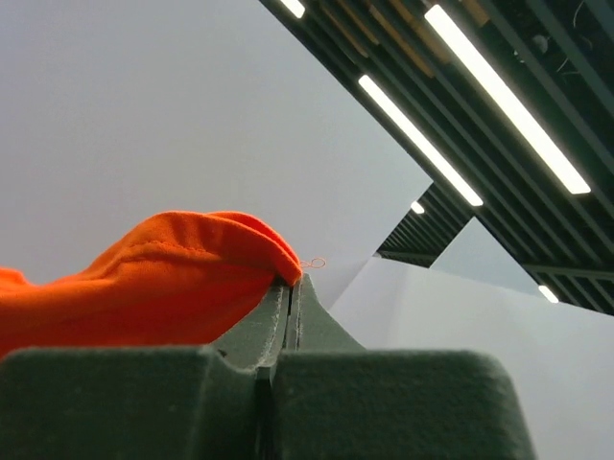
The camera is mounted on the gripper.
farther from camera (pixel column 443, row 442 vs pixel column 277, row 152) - Pixel column 277, row 152.
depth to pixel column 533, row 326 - 0.549 m.
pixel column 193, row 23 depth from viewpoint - 0.853 m.
